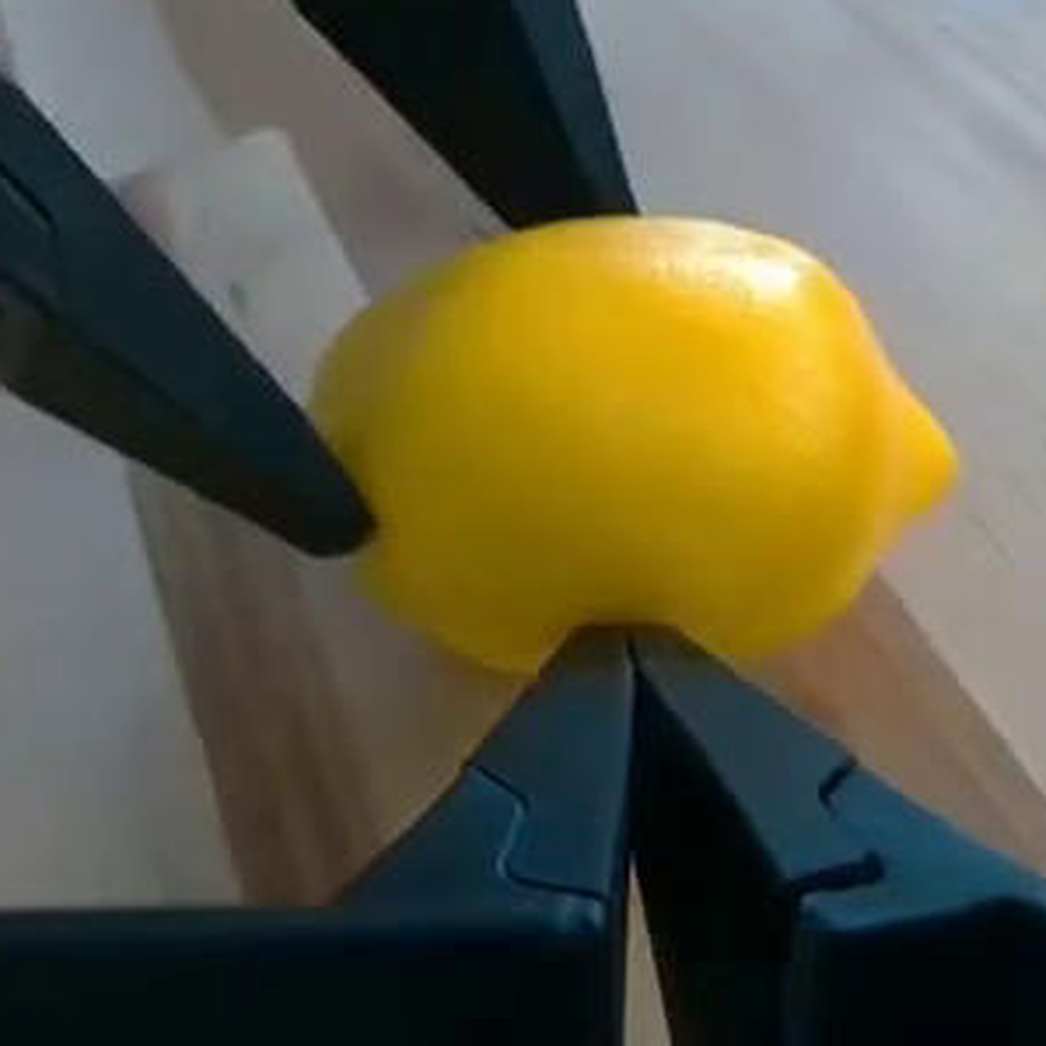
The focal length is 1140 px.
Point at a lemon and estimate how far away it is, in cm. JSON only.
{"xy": [645, 453], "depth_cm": 10.3}
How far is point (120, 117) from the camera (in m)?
0.223
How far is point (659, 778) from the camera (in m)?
0.084
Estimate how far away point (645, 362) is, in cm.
10.5
